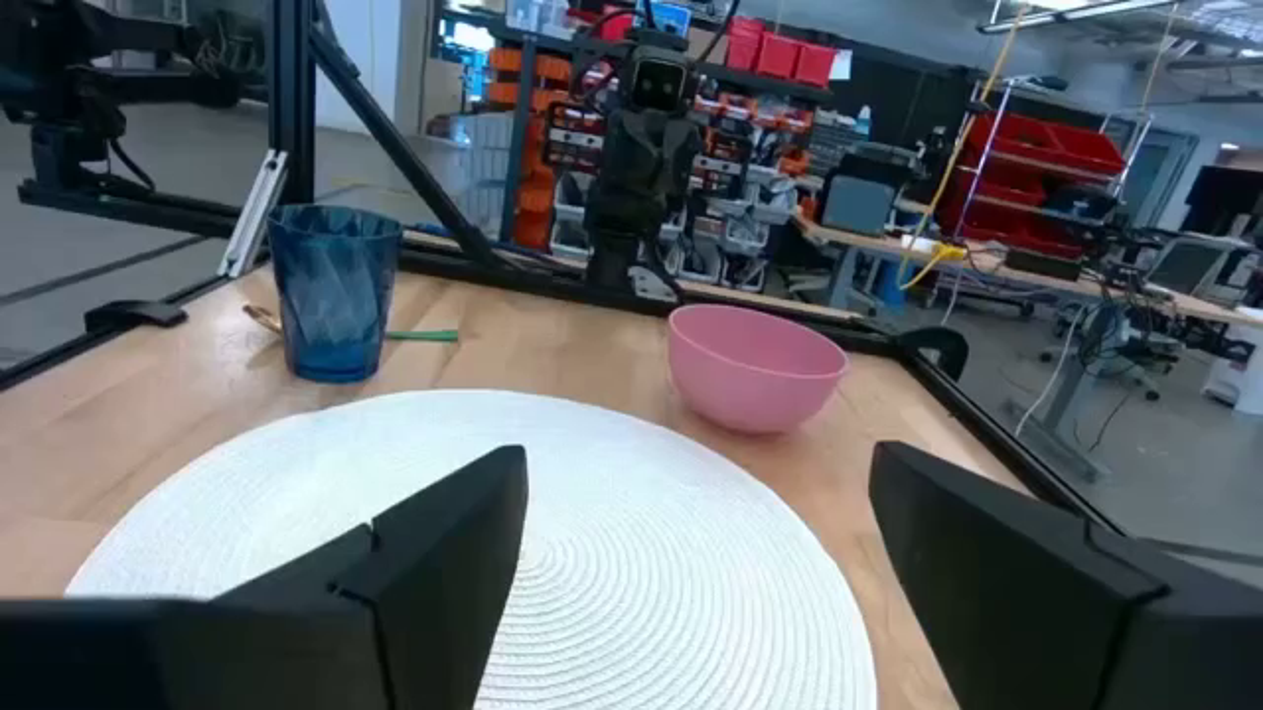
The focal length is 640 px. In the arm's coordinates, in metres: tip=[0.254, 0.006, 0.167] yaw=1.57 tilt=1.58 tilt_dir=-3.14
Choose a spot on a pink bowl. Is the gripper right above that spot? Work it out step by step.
Pink bowl: pixel (742, 367)
Where the gripper would land: below the picture
Offset right in the picture ~ 0.085 m
Offset up in the picture ~ 0.333 m
Picture right, in the arm's axes = (cos(yaw), sin(yaw)) = (cos(1.57), sin(1.57)) = (0.001, 1.000)
Picture up, in the arm's axes = (-sin(yaw), cos(yaw)) = (-1.000, 0.001)
Move = offset right * picture right + offset up * picture up = 0.085 * (0.001, 1.000) + 0.333 * (-1.000, 0.001) = (-0.333, 0.085) m
New position = tip + move = (0.254, 0.006) + (-0.333, 0.085) = (-0.079, 0.091) m
Length of the move = sqrt((-0.333)**2 + 0.085**2) = 0.344 m
Lined up (within 0.02 m)? 0.344 >= 0.02, so no
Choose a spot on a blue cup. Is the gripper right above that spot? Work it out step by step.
Blue cup: pixel (336, 243)
Where the gripper would land: below the picture
Offset right in the picture ~ -0.203 m
Offset up in the picture ~ 0.330 m
Picture right, in the arm's axes = (cos(yaw), sin(yaw)) = (cos(1.57), sin(1.57)) = (0.001, 1.000)
Picture up, in the arm's axes = (-sin(yaw), cos(yaw)) = (-1.000, 0.001)
Move = offset right * picture right + offset up * picture up = -0.203 * (0.001, 1.000) + 0.330 * (-1.000, 0.001) = (-0.330, -0.203) m
New position = tip + move = (0.254, 0.006) + (-0.330, -0.203) = (-0.076, -0.197) m
Length of the move = sqrt((-0.330)**2 + (-0.203)**2) = 0.387 m
Lined up (within 0.02 m)? 0.387 >= 0.02, so no
